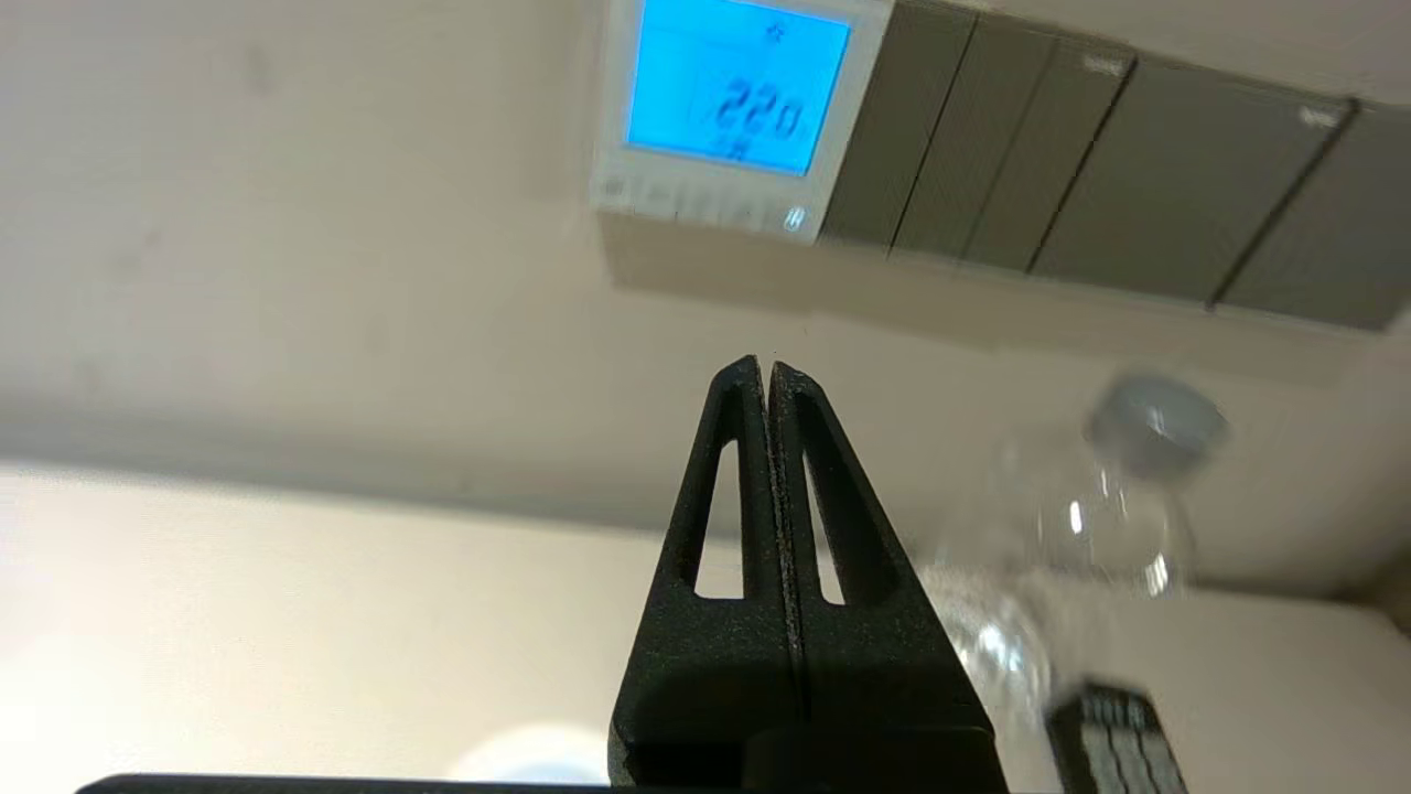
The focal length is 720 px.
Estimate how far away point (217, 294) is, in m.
0.301
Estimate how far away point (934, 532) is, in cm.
40.7
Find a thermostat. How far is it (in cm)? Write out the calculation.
Location: (736, 75)
Edge pixels: (603, 93), (854, 122)
Span in pixels = sqrt((854 - 603)**2 + (122 - 93)**2) = 253 px
Actual span ~ 8.4 cm
Depth = focal length * actual span / span in pixels = 720 * 8.4 / 253 = 23.9 cm
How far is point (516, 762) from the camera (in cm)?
28.0
